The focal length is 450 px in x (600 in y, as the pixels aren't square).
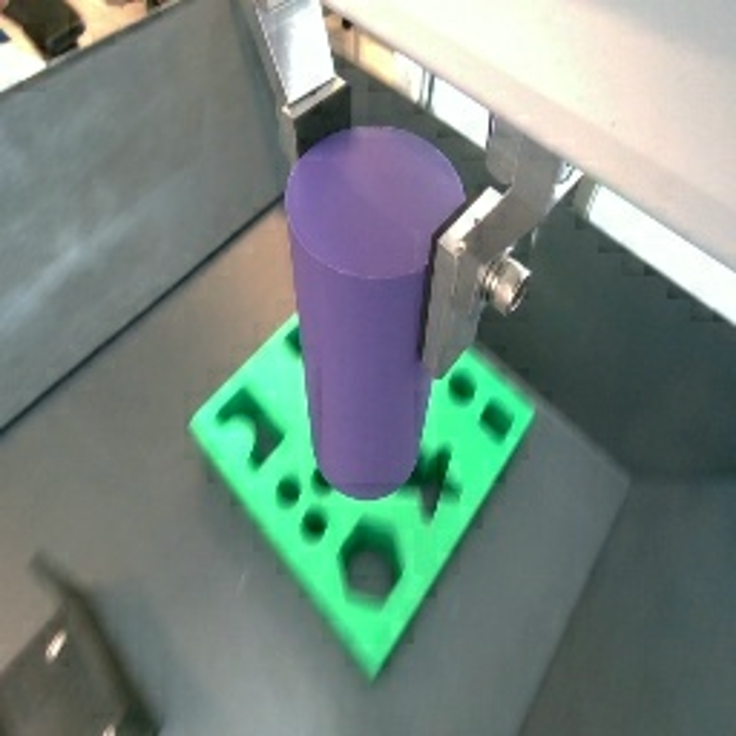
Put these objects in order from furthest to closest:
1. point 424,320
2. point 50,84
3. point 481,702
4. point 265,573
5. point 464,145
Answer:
point 50,84, point 464,145, point 265,573, point 481,702, point 424,320

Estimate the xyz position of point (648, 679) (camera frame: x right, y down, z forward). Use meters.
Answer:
(0.209, 0.169, 0.321)

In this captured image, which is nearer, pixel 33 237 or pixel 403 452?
pixel 403 452

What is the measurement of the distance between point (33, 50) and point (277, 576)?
2.688ft

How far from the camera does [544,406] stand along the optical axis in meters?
0.483

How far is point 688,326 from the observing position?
0.363 m

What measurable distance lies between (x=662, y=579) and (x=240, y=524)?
0.366m

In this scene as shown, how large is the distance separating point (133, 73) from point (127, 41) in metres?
0.026

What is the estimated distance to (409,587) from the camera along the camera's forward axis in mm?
352

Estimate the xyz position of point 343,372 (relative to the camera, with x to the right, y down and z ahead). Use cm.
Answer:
(-0.5, 0.1, 14.0)

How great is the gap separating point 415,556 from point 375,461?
0.694 feet

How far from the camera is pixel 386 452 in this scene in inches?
6.77

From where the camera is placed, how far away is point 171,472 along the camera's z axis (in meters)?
0.443

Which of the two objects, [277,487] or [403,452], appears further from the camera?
[277,487]

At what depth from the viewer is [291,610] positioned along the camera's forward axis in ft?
1.280

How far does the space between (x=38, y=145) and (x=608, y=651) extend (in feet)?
2.133

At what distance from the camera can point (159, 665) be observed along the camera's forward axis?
37.0cm

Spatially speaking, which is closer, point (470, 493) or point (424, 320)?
point (424, 320)

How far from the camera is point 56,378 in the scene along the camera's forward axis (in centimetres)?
47.8

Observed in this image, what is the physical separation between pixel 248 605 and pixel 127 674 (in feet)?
0.331

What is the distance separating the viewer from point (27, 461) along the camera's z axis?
0.444 m

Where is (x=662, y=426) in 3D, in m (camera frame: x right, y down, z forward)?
(0.278, 0.041, 0.408)

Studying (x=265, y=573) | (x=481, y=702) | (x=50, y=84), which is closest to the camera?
(x=481, y=702)
